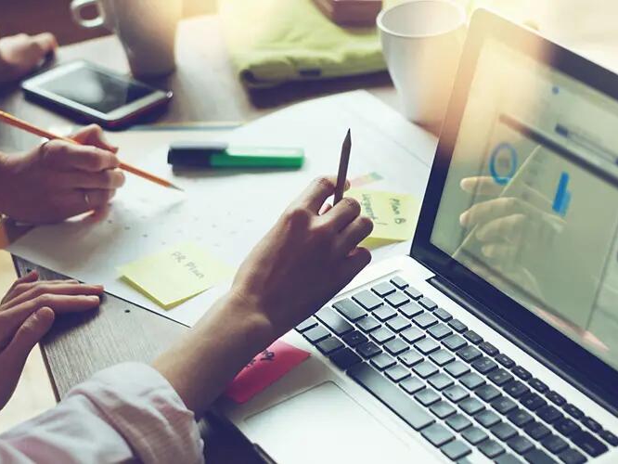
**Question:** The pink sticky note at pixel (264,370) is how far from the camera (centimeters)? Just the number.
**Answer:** 103

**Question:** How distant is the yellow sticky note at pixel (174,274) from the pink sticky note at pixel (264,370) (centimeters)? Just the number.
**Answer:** 14

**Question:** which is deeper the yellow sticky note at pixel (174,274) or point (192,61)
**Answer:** point (192,61)

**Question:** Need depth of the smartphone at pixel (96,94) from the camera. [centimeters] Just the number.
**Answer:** 135

